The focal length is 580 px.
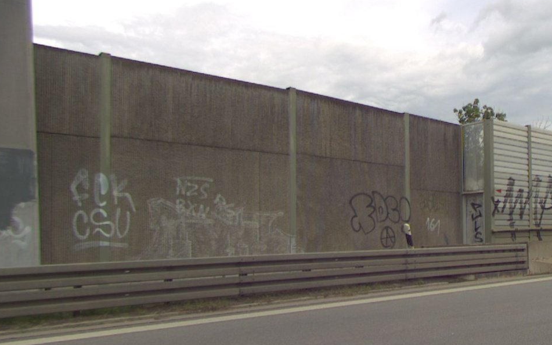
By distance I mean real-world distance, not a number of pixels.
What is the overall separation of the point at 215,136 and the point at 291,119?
192 centimetres

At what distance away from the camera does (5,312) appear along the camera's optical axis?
801 cm

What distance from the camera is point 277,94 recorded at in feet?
42.2

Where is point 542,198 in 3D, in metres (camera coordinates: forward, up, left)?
(17.12, -0.75, -8.38)

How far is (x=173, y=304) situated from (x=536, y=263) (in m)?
9.84

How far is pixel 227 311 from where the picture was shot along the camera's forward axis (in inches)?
370

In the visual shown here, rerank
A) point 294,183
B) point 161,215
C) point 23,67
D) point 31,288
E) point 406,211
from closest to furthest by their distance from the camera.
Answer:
point 31,288 < point 23,67 < point 161,215 < point 294,183 < point 406,211

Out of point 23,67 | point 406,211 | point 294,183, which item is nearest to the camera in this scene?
point 23,67

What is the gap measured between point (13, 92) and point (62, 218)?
6.87 feet

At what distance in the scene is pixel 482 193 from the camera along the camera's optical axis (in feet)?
52.7

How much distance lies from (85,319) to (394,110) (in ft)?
31.1

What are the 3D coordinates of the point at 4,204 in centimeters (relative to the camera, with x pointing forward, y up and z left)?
(921, -47, 392)

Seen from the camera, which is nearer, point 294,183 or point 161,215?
point 161,215

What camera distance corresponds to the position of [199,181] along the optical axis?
1167 cm

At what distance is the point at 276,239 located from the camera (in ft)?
41.0

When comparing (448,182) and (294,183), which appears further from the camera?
(448,182)

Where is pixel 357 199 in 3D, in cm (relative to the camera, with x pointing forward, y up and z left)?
(1406, -63, -203)

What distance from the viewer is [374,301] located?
985cm

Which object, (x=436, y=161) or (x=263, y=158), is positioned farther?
(x=436, y=161)

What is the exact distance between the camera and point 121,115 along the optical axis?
36.1 feet

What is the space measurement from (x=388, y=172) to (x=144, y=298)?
7824 millimetres

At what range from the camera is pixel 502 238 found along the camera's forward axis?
52.0ft

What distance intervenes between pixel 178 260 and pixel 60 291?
3.05 metres
